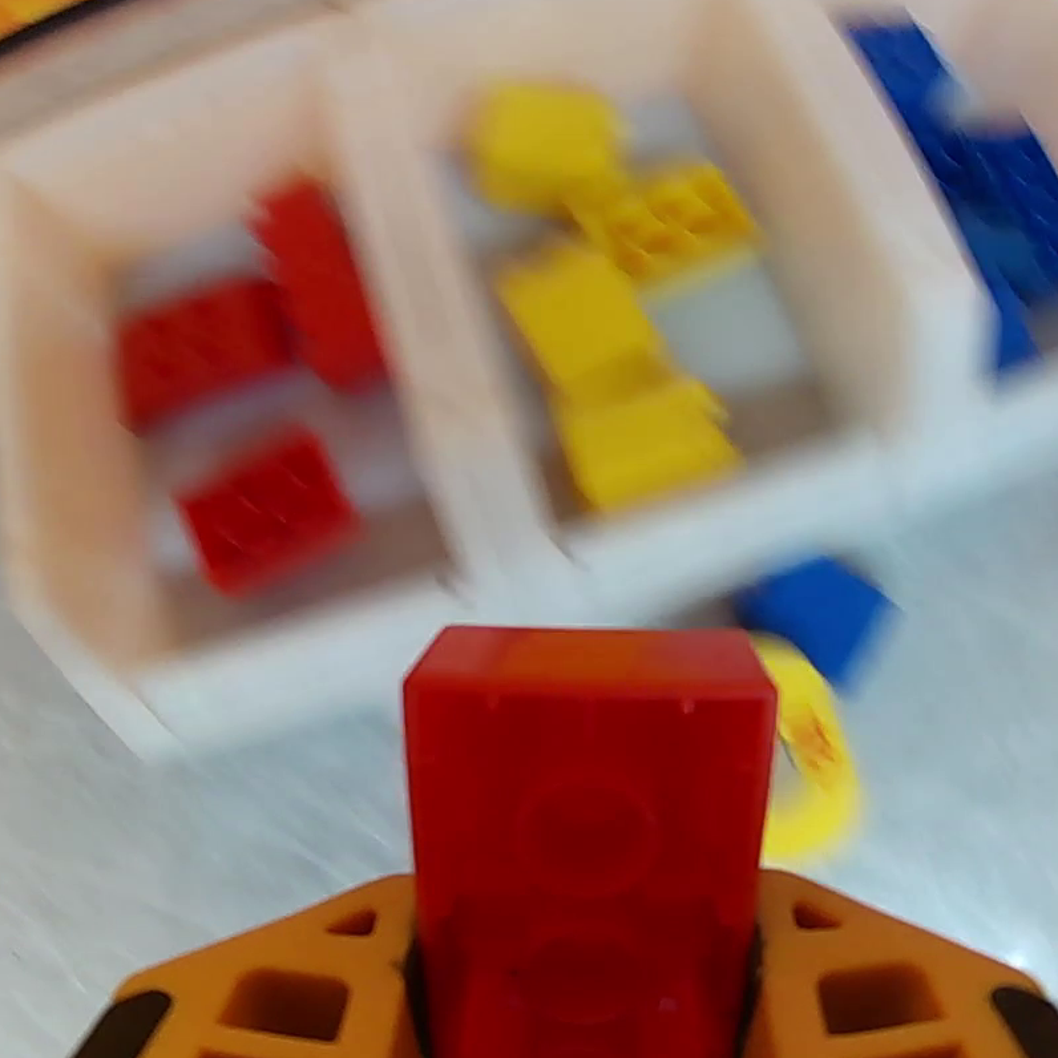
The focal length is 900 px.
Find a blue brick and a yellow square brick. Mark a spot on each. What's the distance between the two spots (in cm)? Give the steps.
Blue brick: pixel (812, 604), depth ~ 24.9 cm
Yellow square brick: pixel (541, 145), depth ~ 26.1 cm
Difference across the image ~ 15.8 cm
Depth difference = 26.1 - 24.9 = 1.2 cm
Total distance = sqrt(difference across the image**2 + depth difference**2) = sqrt(15.8**2 + 1.2**2) = 15.8 cm
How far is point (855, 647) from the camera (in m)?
0.246
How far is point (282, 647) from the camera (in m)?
0.217
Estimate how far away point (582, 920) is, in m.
0.067
